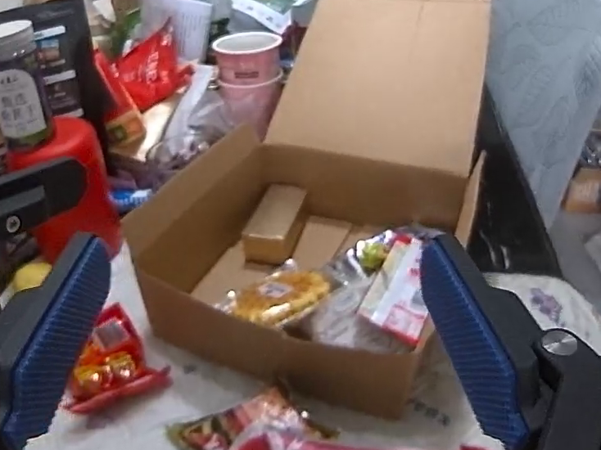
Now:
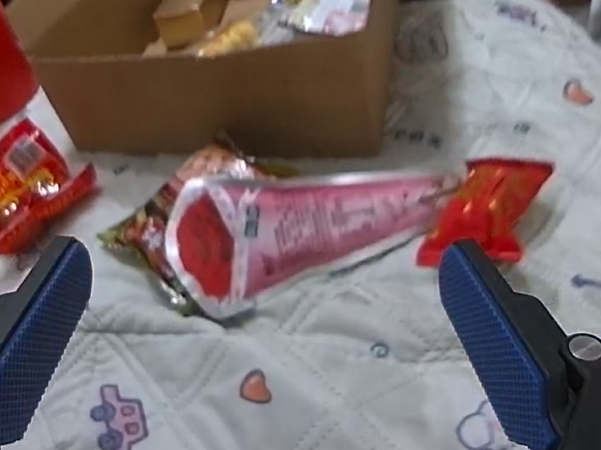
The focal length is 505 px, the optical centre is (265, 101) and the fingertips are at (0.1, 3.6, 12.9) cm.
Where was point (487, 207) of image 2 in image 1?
out of view
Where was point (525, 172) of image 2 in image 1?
out of view
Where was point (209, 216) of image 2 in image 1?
out of view
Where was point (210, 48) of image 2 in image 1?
[288, 304]
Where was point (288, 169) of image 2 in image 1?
[330, 429]
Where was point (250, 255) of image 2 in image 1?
out of view
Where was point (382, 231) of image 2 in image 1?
out of view
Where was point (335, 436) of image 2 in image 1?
out of view
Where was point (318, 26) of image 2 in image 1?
[382, 318]
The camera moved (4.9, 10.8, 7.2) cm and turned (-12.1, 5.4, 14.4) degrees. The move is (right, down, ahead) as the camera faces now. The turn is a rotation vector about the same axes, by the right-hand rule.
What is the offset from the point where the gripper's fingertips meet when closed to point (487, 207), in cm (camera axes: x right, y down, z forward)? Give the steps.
Same point in image 1: out of view, so can't triangulate
Depth by eye ≈ 21.1 cm
Right of the camera ≈ 10.1 cm
Down from the camera ≈ 4.9 cm
From the fingertips = (right, down, depth) - fingertips = (10.1, 4.9, 21.1) - (0.1, 3.6, 12.9) = (10.0, 1.3, 8.2) cm
Between the fingers? no
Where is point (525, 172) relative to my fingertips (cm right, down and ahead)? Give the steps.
Same point in image 1: out of view, so can't triangulate
Depth by eye ≈ 22.1 cm
Right of the camera ≈ 12.6 cm
Down from the camera ≈ 3.5 cm
From the fingertips = (right, down, depth) - fingertips = (12.6, 3.5, 22.1) - (0.1, 3.6, 12.9) = (12.5, -0.1, 9.2) cm
Between the fingers? no
